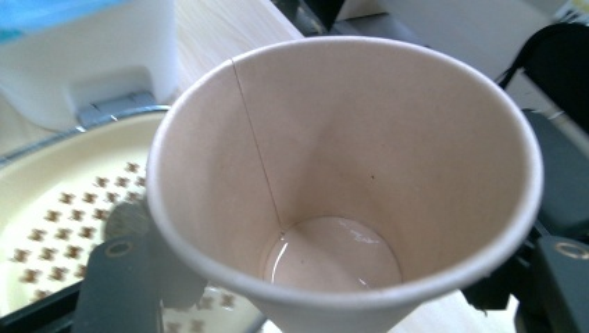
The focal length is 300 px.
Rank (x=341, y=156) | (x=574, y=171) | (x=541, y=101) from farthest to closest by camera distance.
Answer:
(x=541, y=101)
(x=574, y=171)
(x=341, y=156)

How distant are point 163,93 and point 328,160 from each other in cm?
25.9

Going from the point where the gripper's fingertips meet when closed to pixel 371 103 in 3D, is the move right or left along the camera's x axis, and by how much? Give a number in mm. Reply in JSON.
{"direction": "right", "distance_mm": 19}

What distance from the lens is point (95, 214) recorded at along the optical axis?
16.7cm

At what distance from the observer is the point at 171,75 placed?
329 millimetres

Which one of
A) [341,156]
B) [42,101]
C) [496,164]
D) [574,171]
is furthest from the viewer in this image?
[574,171]

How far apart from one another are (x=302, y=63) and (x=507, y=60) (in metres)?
1.50

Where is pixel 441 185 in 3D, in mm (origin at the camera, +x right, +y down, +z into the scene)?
(47, 6, 96)

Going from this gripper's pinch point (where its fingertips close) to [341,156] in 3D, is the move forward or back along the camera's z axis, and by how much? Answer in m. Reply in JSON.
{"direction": "forward", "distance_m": 0.026}

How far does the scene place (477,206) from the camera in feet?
0.26

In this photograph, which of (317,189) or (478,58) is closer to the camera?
(317,189)

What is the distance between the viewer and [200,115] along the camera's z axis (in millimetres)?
85

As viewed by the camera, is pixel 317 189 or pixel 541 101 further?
pixel 541 101

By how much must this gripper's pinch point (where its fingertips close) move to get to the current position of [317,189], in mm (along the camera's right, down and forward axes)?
(4, 6, 48)

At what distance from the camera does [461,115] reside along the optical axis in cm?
8.3

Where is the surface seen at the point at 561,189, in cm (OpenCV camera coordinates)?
(70.8, 6.2, 79.2)

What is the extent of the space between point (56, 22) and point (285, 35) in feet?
1.16

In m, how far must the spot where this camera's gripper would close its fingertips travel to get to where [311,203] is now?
0.06

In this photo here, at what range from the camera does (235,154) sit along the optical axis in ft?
0.35

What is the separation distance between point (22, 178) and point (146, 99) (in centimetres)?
17.5

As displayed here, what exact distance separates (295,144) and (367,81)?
0.144 feet

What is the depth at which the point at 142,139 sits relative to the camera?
188mm

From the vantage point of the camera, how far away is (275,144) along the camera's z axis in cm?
12.6

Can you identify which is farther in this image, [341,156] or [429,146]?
[341,156]

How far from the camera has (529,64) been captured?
2.357 feet

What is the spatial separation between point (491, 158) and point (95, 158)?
19.6cm

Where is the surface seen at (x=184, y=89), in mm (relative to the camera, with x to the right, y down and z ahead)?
(-136, -94, 372)
